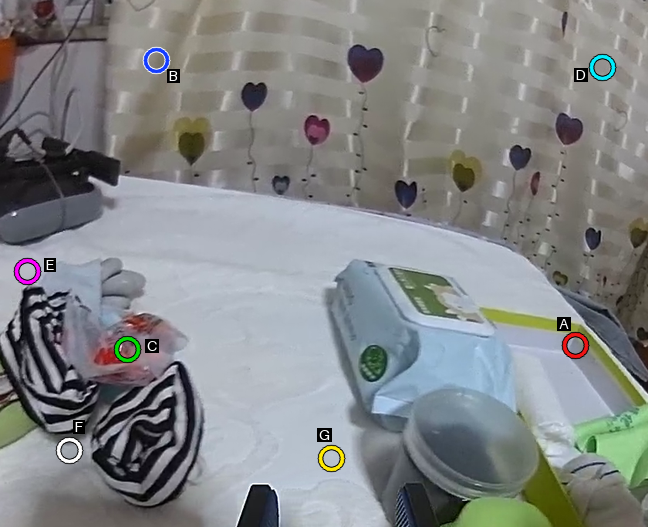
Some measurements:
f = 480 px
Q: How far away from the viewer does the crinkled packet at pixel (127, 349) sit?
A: 21.0 cm.
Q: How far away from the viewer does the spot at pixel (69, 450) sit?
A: 21.5 cm.
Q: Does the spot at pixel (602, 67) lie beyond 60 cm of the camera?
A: Yep.
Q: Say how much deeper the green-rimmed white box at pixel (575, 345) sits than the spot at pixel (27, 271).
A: 5.8 cm.
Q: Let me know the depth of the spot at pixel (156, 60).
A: 60.5 cm.
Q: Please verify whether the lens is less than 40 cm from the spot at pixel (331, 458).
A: Yep.
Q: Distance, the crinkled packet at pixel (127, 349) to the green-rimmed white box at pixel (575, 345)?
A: 40.1 cm.
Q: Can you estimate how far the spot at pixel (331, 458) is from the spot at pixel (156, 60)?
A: 58.7 cm.
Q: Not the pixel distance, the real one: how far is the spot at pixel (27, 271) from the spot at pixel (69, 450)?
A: 21.3 cm.
